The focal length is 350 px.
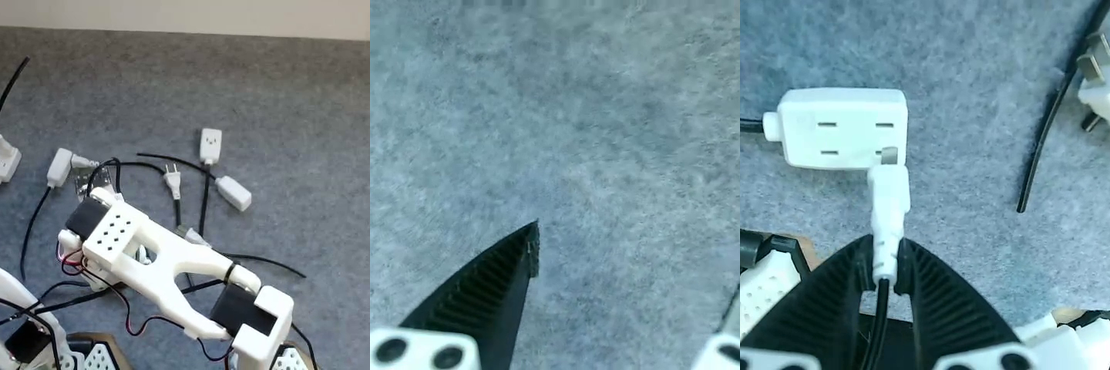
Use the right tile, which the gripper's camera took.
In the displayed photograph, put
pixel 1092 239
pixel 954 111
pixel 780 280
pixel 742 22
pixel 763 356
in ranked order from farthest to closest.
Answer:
pixel 1092 239, pixel 780 280, pixel 954 111, pixel 742 22, pixel 763 356

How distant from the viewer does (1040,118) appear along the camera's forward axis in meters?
0.161

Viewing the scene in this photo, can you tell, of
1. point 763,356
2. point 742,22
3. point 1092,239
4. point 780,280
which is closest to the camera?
point 763,356

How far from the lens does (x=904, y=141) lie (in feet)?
0.455

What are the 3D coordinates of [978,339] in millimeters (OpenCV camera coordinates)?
(13, 37, 83)

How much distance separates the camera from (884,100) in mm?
131

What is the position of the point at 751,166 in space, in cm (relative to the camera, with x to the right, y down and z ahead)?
(-7.9, -0.9, 15.6)

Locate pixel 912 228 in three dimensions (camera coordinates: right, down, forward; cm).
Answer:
(-0.7, 2.4, 18.8)

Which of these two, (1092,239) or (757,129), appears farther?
(1092,239)

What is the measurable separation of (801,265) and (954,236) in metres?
0.085

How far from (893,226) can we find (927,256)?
1.7 centimetres

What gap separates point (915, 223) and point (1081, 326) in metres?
0.150

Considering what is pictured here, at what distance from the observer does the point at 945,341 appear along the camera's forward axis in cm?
8.3

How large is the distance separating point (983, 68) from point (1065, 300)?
17.0 cm

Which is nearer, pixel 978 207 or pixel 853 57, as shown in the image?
pixel 853 57

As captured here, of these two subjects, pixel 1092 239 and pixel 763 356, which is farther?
pixel 1092 239

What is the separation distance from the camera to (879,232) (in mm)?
121

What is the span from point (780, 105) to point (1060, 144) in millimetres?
127

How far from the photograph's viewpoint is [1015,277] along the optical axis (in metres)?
0.219

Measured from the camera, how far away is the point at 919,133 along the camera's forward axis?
158 millimetres

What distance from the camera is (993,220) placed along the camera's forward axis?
0.629ft

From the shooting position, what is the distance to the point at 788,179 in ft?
0.532

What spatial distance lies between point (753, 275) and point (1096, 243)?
0.638 feet
